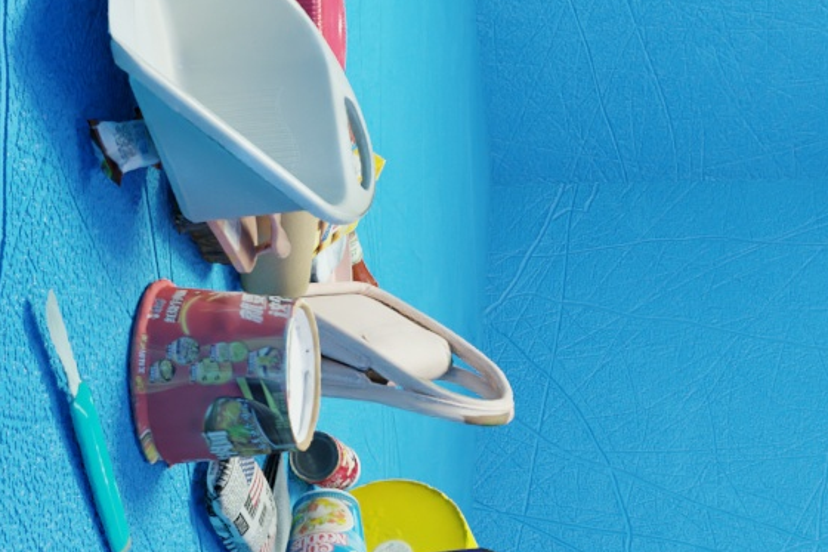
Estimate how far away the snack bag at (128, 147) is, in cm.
87.2
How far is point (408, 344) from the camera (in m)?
1.204
